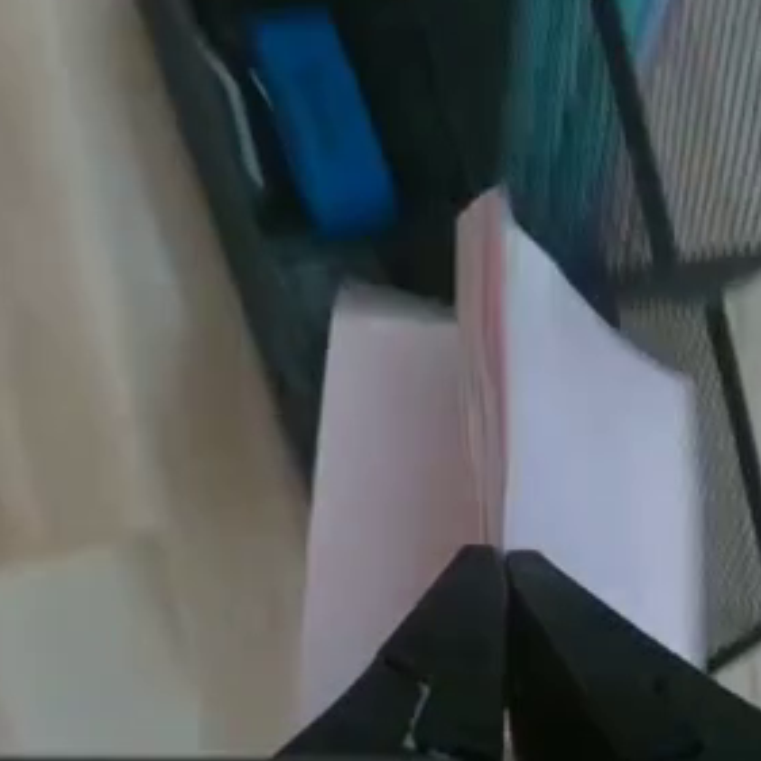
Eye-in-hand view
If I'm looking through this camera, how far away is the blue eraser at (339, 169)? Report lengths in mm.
207 mm

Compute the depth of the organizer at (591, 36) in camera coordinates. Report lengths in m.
0.202 m

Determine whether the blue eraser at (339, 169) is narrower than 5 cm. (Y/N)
Y

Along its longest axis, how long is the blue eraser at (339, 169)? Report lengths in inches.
2.1 in

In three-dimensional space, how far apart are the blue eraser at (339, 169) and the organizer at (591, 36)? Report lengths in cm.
6.6 cm

